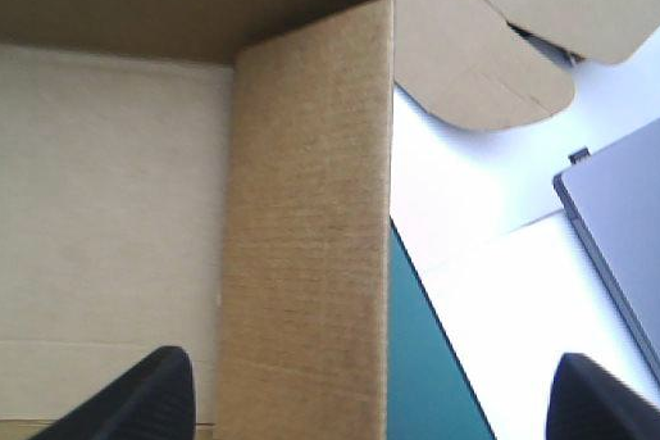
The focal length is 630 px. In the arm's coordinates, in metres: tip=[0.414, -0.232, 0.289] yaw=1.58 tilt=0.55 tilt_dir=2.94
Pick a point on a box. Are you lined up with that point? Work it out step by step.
Box: at (112, 244)
Where the gripper would land: (325, 366)
Offset right in the image ≈ -0.103 m
Offset up in the image ≈ 0.056 m
Image right, in the arm's axes = (cos(yaw), sin(yaw)) = (cos(1.58), sin(1.58)) = (-0.009, 1.000)
Image up, in the arm's axes = (-sin(yaw), cos(yaw)) = (-1.000, -0.009)
Move = offset right · image right + offset up · image up = -0.103 · (-0.009, 1.000) + 0.056 · (-1.000, -0.009) = (-0.055, -0.104) m
New position = tip + move = (0.414, -0.232) + (-0.055, -0.104) = (0.359, -0.336) m
Distance to move = √((-0.055)² + (-0.104)²) = 0.118 m
Lined up (within 0.02 m)? 0.118 ≥ 0.02, so no
